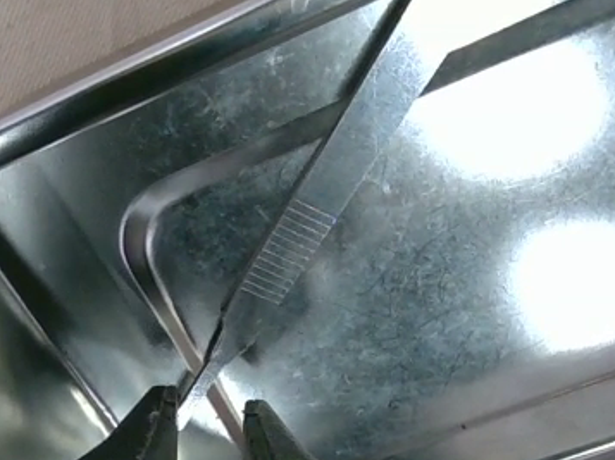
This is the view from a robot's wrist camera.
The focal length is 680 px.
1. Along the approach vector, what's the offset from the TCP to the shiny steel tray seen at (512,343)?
About 15mm, forward only.
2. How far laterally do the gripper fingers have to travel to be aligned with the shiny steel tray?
Just about 70mm right.
